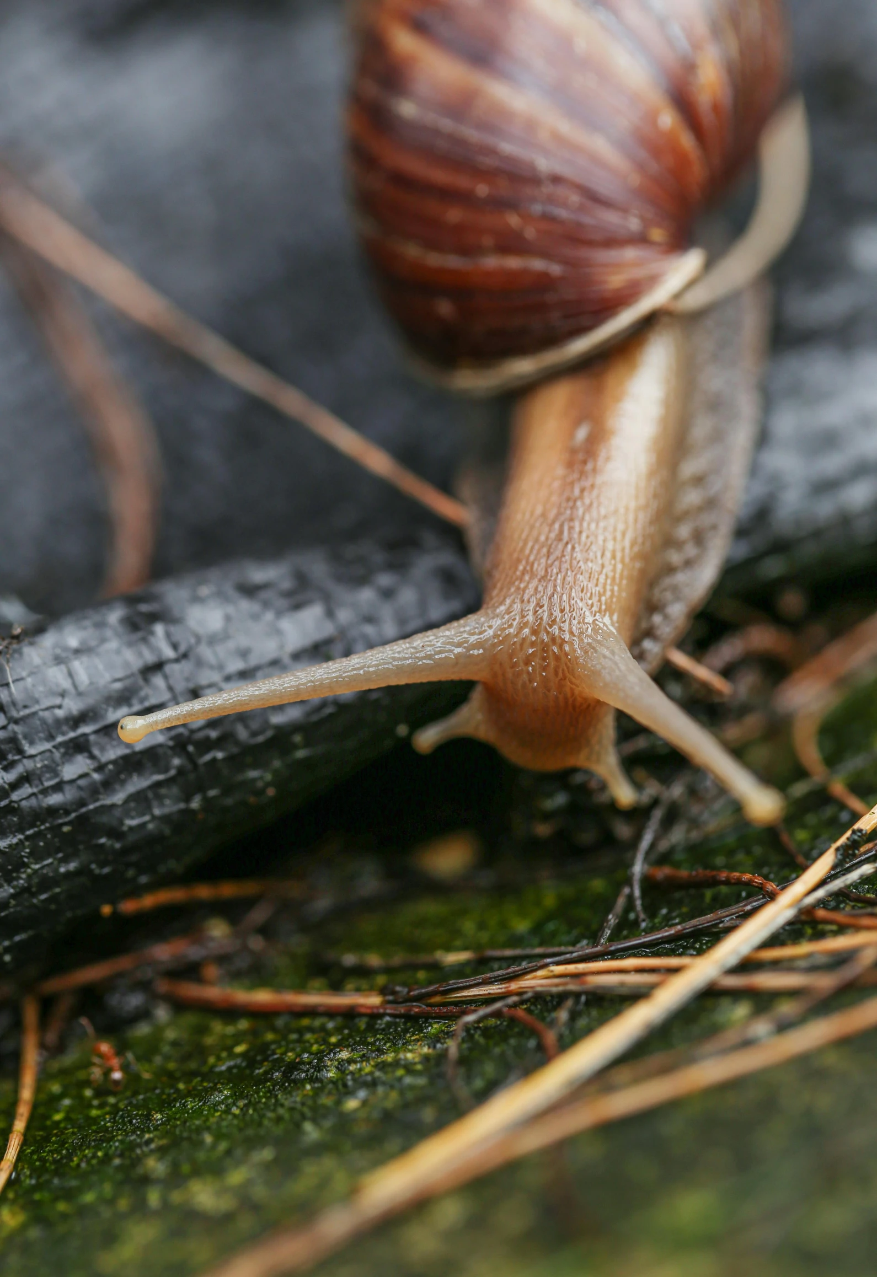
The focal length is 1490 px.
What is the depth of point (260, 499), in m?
0.141
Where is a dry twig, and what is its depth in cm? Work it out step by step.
Location: (206, 894)
Edge pixels: (101, 907), (303, 884)
Apparent size = sqrt((303 - 101)**2 + (907 - 884)**2) = 203 px
Actual size ~ 1.5 cm
Distance from the camera = focal length * actual size / apparent size = 1490 * 1.5 / 203 = 11.0 cm
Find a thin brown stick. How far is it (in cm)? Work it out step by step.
Location: (293, 1001)
Edge pixels: (155, 988), (479, 1009)
Apparent size = sqrt((479 - 155)**2 + (1009 - 988)**2) = 325 px
Actual size ~ 2.1 cm
Distance from the camera = focal length * actual size / apparent size = 1490 * 2.1 / 325 = 9.6 cm
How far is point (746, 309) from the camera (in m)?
0.129
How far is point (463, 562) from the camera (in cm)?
11.4
